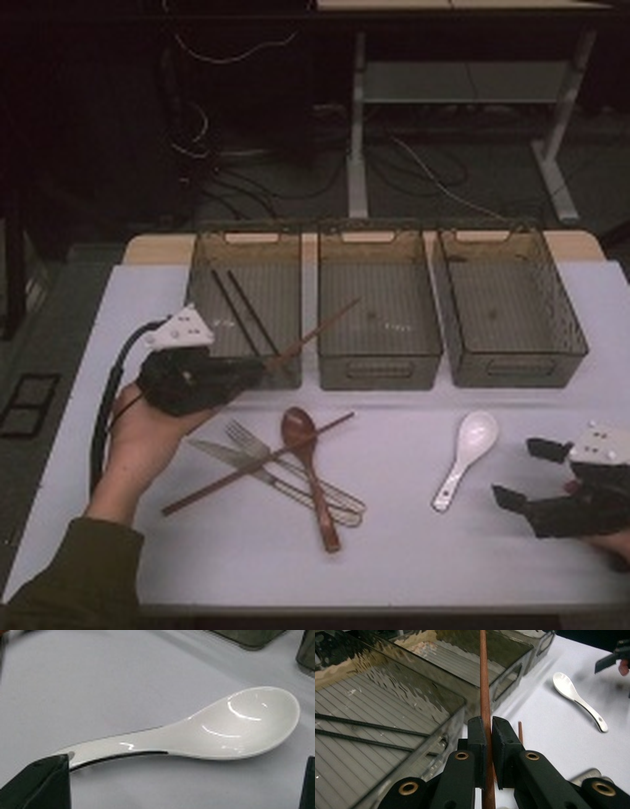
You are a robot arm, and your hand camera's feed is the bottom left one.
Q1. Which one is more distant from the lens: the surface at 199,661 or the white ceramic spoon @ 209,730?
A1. surface at 199,661

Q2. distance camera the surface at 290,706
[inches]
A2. 5.9

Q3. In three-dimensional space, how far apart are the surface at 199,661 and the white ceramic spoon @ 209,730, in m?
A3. 0.076

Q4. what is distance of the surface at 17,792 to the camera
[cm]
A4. 6.7

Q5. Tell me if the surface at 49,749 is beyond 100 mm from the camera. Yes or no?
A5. Yes

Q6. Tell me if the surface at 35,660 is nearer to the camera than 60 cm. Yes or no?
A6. Yes

